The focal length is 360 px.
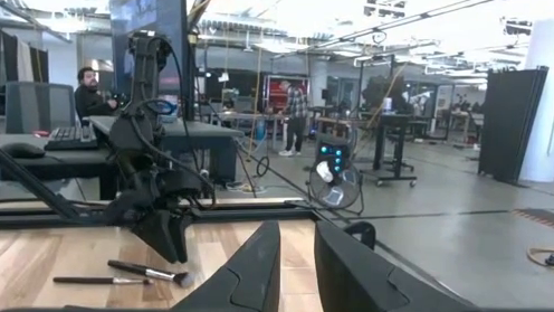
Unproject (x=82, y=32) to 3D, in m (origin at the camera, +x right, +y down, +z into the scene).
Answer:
(-2.549, -1.605, 4.683)

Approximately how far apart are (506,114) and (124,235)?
18.516 feet

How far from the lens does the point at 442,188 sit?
4779 millimetres

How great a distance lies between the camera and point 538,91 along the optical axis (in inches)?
191.02

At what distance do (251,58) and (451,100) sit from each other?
2992mm

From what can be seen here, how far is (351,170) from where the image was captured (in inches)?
145.25

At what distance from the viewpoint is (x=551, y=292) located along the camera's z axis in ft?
7.533

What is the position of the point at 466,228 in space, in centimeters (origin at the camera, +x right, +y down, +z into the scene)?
(172.0, 66.3, 333.9)

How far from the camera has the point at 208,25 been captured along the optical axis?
201.13 inches

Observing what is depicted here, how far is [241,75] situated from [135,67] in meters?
4.532

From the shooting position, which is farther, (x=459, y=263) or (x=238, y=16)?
(x=238, y=16)

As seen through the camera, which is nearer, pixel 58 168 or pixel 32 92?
pixel 58 168

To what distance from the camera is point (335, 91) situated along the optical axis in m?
5.265

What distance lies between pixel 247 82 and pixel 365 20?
6.265ft

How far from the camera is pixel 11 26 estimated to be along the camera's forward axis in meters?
4.585

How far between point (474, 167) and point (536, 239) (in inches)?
101.23

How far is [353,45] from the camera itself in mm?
5369

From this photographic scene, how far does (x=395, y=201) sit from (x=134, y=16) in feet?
11.274

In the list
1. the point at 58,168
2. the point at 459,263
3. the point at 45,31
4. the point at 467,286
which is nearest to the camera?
the point at 58,168

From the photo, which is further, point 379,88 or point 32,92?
point 379,88

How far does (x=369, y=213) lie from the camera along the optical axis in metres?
3.611

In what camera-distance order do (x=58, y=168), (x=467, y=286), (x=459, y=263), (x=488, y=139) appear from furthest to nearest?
(x=488, y=139)
(x=459, y=263)
(x=467, y=286)
(x=58, y=168)

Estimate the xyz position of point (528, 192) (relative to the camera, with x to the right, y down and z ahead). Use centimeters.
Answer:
(328.0, 48.4, 482.0)
